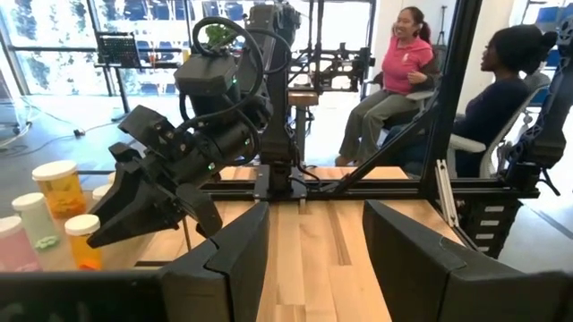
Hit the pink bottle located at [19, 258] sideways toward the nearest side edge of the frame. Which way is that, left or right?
Left
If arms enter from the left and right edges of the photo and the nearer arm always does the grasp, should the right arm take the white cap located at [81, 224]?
No
